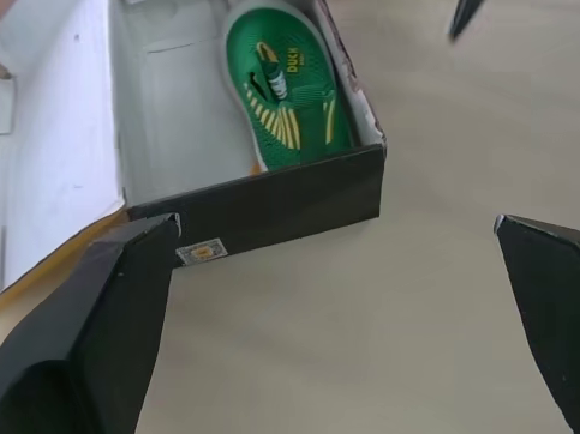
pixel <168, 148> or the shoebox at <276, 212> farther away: Pixel <168, 148>
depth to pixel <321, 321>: 24 centimeters
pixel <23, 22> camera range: 33 centimeters
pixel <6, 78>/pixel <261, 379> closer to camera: Pixel <261, 379>
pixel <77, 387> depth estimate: 6 centimeters
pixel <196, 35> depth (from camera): 33 centimeters
